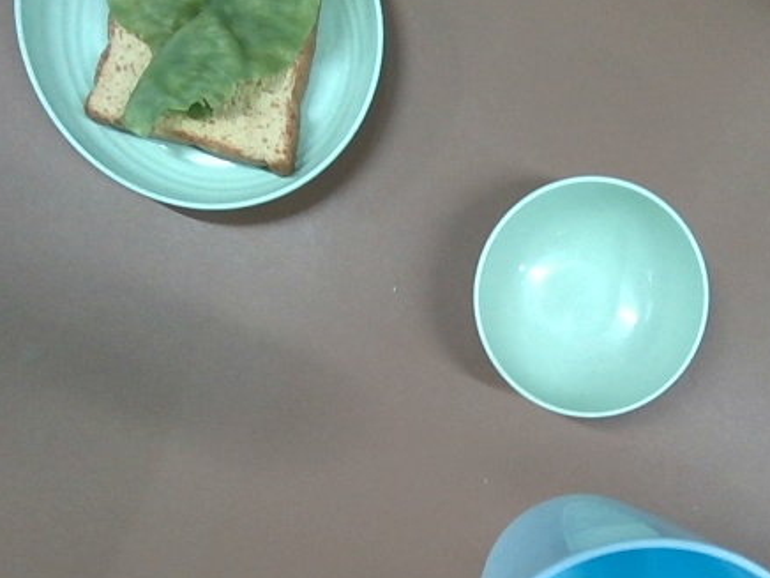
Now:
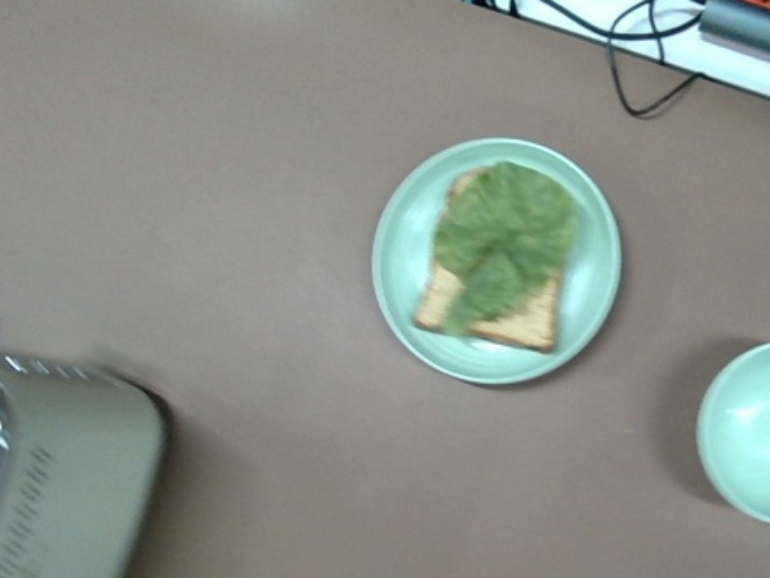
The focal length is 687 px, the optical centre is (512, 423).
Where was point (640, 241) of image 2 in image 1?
[418, 29]
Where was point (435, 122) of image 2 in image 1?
out of view
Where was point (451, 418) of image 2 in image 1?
[151, 257]
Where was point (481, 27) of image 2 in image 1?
out of view
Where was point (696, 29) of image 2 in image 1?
out of view
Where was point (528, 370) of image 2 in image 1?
[256, 196]
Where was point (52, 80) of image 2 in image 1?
out of view
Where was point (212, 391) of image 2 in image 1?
out of view
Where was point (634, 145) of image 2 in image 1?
out of view
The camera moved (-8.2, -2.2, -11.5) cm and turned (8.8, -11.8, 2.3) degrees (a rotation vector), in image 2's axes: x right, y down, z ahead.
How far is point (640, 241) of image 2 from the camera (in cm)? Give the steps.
Same point in image 1: (418, 29)
Lens distortion: small
Corrected for the turn = (418, 29) rotated by (-8.8, 11.8, -2.3) degrees = (549, 163)
Disparity in x = 549 - 640 = -91 px
Pixels from centre = 549 - 512 = 37 px
Depth = (focal length * move right - pixels from centre * move ahead) / disparity = (687 * (-8.2) - 37 * (-11.5)) / (-91) = (-5633.4 - (-425.5)) / (-91) = -5207.9 / (-91) = 57.2 cm
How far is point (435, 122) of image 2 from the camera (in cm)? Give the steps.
Same point in image 1: out of view, so can't triangulate
Estimated depth ~ 58.5 cm
